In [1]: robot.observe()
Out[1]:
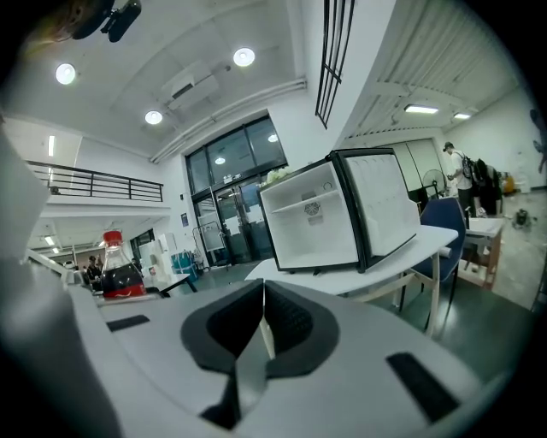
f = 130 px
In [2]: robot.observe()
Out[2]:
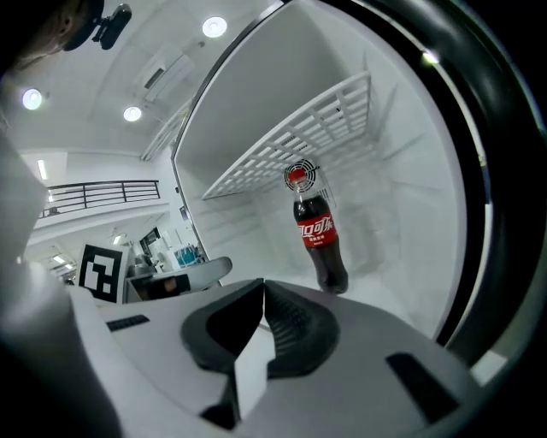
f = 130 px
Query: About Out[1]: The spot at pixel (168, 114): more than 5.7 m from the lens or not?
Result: no
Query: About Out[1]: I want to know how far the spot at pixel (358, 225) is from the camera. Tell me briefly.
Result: 0.4 m or so.
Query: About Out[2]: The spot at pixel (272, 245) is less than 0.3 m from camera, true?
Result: no
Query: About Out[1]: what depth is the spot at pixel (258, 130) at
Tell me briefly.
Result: Its depth is about 3.8 m.
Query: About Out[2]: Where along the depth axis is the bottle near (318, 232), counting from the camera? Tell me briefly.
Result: Depth: 0.2 m.
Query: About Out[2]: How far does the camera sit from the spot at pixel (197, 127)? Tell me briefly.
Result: Roughly 0.2 m from the viewpoint.
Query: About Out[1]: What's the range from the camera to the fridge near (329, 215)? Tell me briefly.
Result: 0.7 m, roughly.
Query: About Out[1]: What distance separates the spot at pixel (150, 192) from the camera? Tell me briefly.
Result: About 3.6 m from the camera.
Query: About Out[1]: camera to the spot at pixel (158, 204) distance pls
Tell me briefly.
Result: It's about 3.8 m away.
